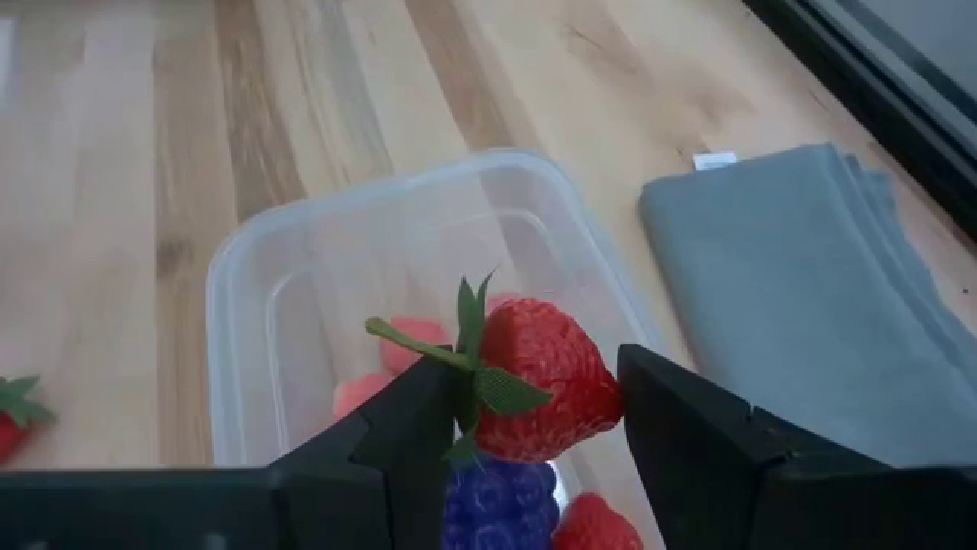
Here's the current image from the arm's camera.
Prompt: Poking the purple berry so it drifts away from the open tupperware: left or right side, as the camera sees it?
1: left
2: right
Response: 1

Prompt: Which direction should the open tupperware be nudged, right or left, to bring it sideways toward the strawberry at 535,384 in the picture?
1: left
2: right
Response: 2

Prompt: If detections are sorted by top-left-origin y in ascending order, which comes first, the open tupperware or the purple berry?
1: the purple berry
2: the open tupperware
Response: 2

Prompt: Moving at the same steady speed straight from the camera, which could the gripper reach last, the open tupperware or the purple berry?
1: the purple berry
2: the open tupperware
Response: 2

